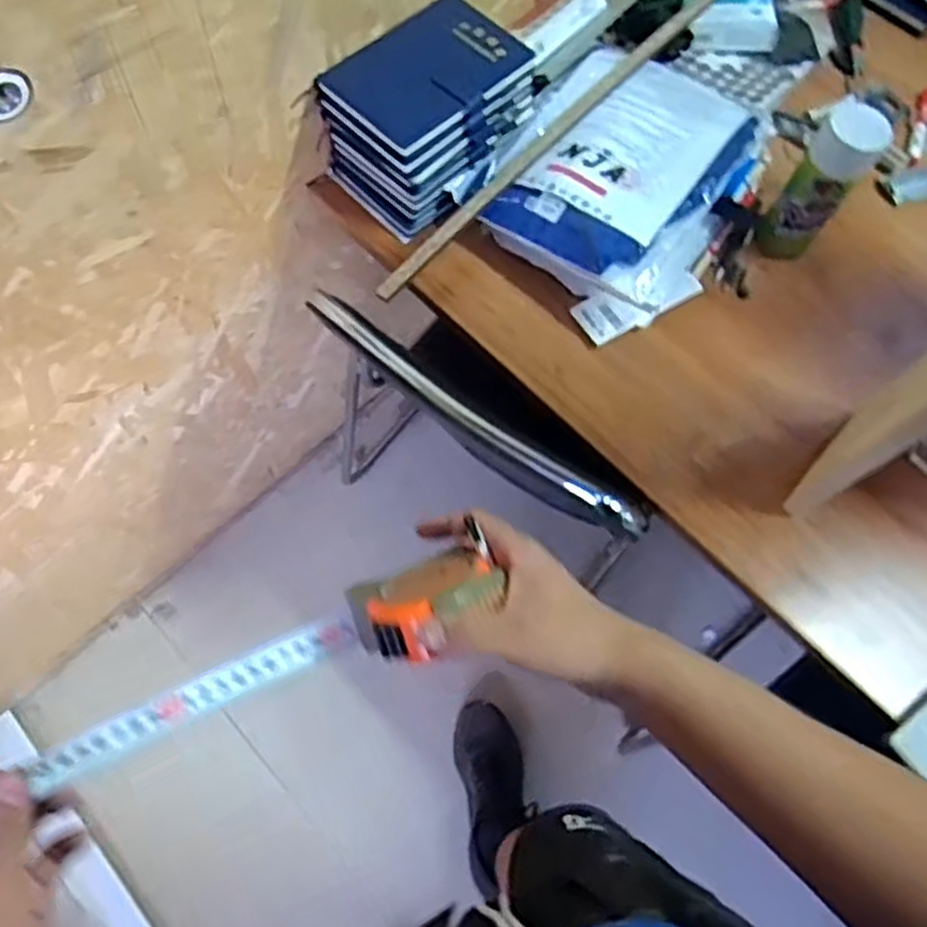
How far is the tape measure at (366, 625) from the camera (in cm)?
47.7
